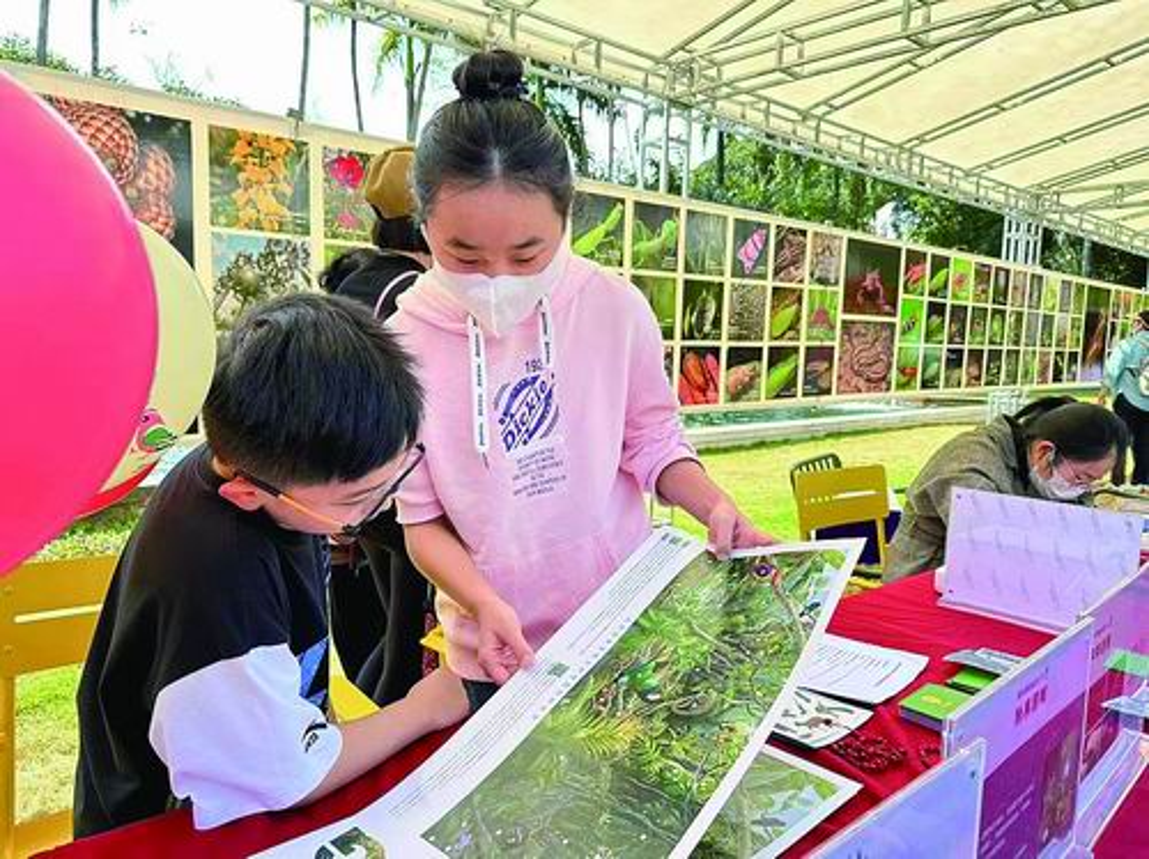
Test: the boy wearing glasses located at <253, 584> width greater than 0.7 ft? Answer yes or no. yes
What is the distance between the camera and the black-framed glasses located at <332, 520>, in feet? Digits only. 4.2
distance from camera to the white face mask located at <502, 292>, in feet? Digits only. 4.6
